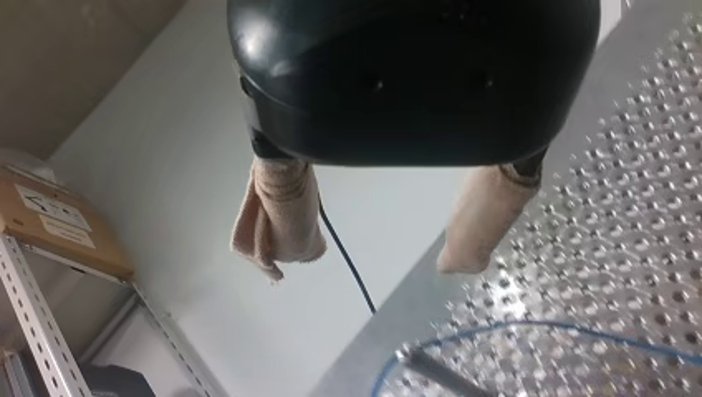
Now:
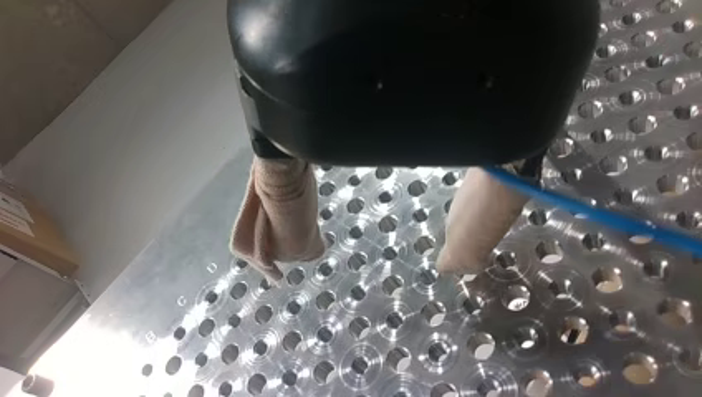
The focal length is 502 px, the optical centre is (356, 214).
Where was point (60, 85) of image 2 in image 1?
[96, 79]
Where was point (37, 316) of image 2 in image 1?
[102, 316]
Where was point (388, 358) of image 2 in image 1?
out of view
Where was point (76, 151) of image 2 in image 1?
[118, 150]
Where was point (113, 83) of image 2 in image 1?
[146, 79]
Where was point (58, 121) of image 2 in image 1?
[97, 116]
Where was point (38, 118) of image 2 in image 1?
[78, 112]
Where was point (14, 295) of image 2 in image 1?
[82, 301]
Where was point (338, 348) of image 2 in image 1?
out of view
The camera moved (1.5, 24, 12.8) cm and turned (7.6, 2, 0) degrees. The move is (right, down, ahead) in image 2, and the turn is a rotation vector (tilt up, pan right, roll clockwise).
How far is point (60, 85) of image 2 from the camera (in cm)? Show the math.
Match in image 1: (96, 79)
Lens distortion: small
With the camera's turn undone = (96, 79) rotated by (-7.6, -2, 0) degrees = (81, 147)
Disparity in y = 147 − 85 = 62 px
Pixels from centre = 147 − 214 = -67 px
Depth = (focal length × move down − pixels from centre × move ahead) / disparity = (502 × 24 − (-67) × 12.8) / 62 = (12048 − (-857.6)) / 62 = 12905.6 / 62 = 208.2 cm
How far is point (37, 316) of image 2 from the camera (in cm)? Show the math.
Match in image 1: (102, 316)
Lens distortion: small
With the camera's turn undone = (102, 316) rotated by (-7.6, -2, 0) degrees = (69, 390)
Disparity in y = 390 − 316 = 74 px
Pixels from centre = 390 − 214 = 176 px
Depth = (focal length × move down − pixels from centre × move ahead) / disparity = (502 × 24 − 176 × 12.8) / 74 = (12048 − 2252.8) / 74 = 9795.2 / 74 = 132.4 cm
